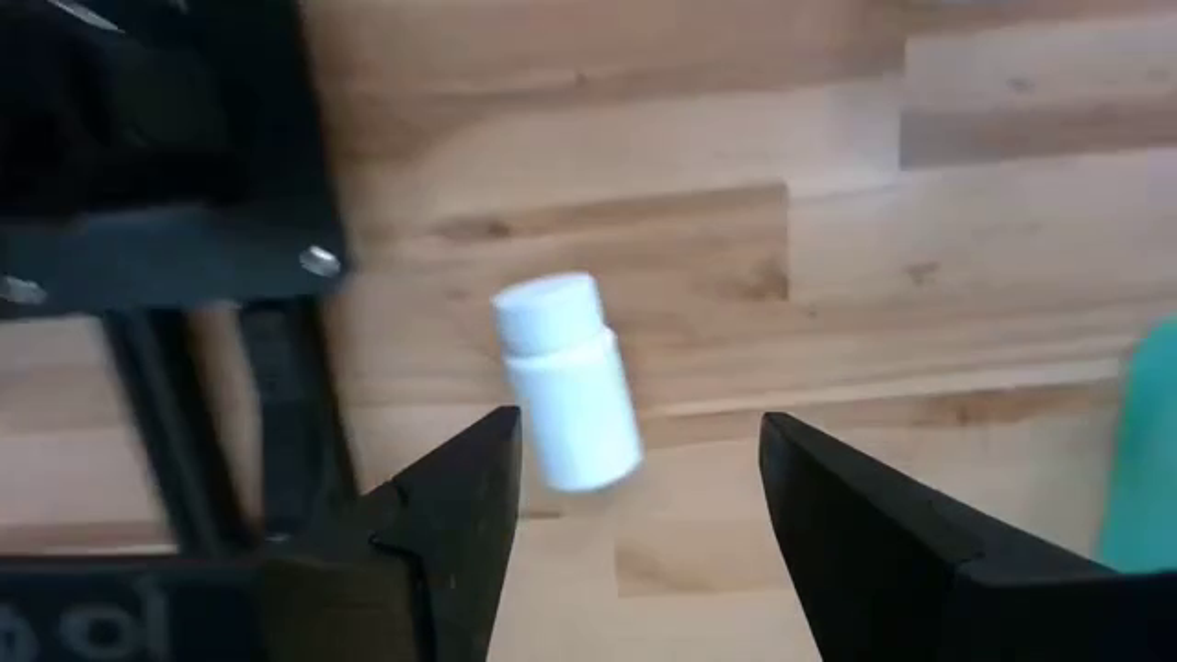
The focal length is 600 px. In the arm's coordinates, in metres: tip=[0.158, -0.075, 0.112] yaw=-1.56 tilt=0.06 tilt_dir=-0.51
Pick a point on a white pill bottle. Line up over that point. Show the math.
White pill bottle: pixel (561, 357)
Going straight down, the gripper lands at: (610, 290)
Gap right in the picture ≈ -0.018 m
Gap up in the picture ≈ -0.016 m
Picture right, in the arm's axes = (cos(yaw), sin(yaw)) = (cos(-1.56), sin(-1.56)) = (0.011, -1.000)
Picture up, in the arm's axes = (-sin(yaw), cos(yaw)) = (1.000, 0.011)
Move = gap right × picture right + gap up × picture up = -0.018 × (0.011, -1.000) + (-0.016) × (1.000, 0.011) = (-0.016, 0.018) m
Goal = tip + move = (0.158, -0.075) + (-0.016, 0.018) = (0.142, -0.057) m
Distance to move = √((-0.016)² + 0.018²) = 0.024 m
Lined up before moving (within 0.02 m)? 0.024 ≥ 0.02, so no
